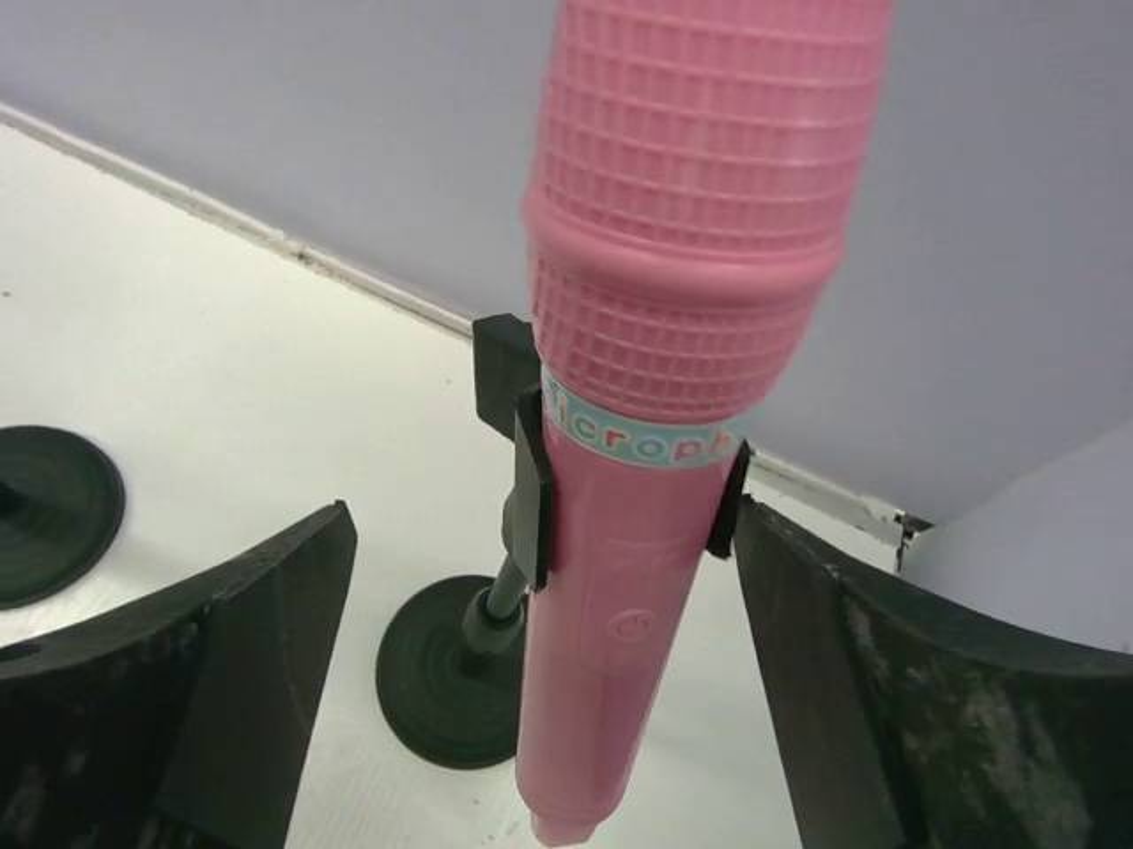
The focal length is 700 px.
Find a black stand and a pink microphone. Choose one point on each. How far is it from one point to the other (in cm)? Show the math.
Black stand: at (61, 487), depth: about 39.9 cm
Pink microphone: at (705, 124), depth: about 7.8 cm
Difference across the image: about 31.9 cm
Depth difference = 39.9 - 7.8 = 32.1 cm
Distance = sqrt(difference across the image^2 + depth difference^2) = sqrt(31.9^2 + 32.1^2) = 45.3 cm
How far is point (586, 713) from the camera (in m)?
0.153
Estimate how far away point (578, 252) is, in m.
0.089
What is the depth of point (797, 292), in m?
0.090
